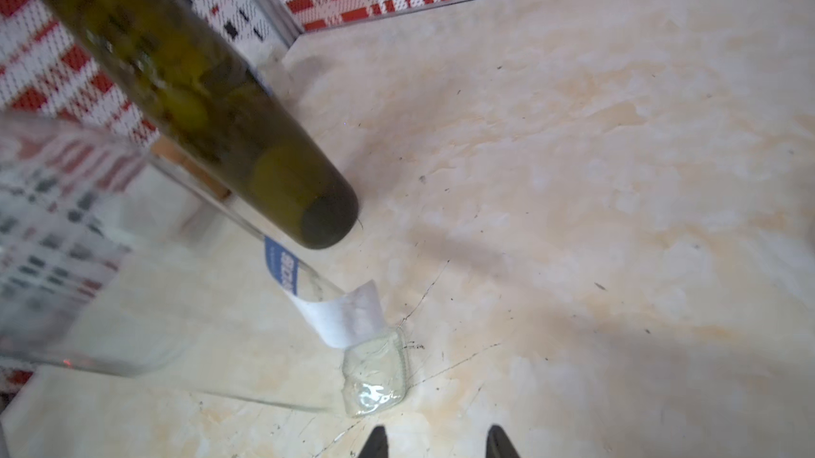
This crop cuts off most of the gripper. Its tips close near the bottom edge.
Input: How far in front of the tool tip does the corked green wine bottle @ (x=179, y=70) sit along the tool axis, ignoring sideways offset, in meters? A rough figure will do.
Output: roughly 0.15 m
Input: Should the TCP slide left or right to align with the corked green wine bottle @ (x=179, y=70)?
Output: left
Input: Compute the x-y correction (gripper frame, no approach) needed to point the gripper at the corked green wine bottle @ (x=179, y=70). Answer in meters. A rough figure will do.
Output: left: 0.15 m, then up: 0.10 m
